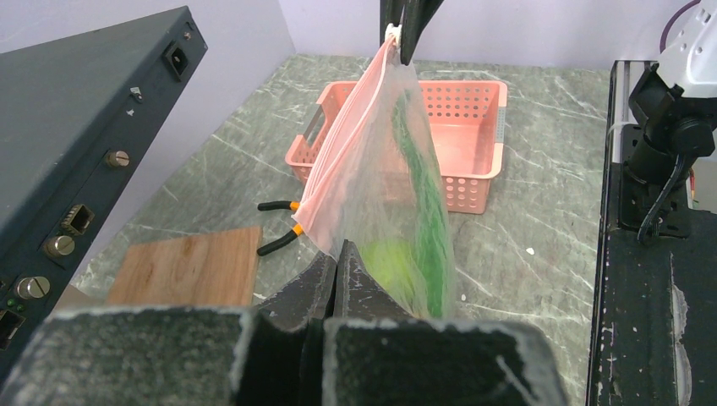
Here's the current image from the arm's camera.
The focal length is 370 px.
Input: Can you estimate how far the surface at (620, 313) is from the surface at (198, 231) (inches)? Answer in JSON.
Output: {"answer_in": 22.9}
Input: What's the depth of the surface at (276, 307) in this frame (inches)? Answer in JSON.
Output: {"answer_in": 3.1}
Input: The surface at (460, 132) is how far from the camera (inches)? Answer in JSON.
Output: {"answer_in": 24.3}
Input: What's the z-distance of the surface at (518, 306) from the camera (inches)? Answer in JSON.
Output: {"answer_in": 16.3}
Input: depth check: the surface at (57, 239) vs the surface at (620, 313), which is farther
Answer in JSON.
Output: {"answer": "surface at (620, 313)"}
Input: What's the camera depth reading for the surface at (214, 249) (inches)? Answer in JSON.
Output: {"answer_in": 21.3}
